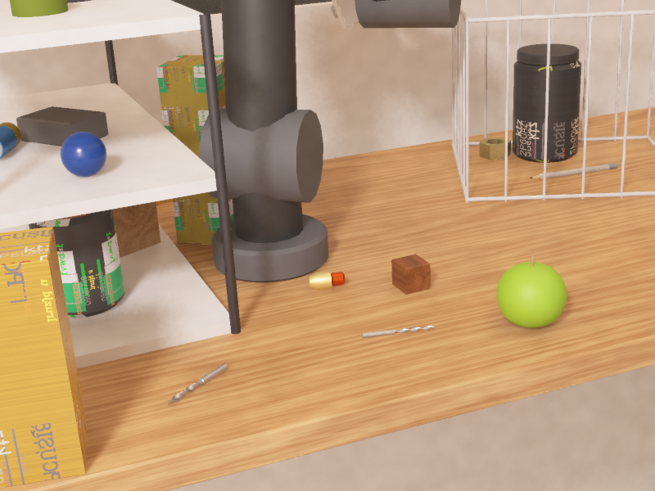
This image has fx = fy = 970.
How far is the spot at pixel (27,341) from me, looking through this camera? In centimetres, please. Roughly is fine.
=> ~65 centimeters.
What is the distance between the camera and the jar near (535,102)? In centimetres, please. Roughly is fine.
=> ~129 centimeters.
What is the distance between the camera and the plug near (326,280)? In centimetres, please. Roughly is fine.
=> ~96 centimeters.
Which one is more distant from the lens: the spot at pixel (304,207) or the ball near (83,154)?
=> The spot at pixel (304,207).
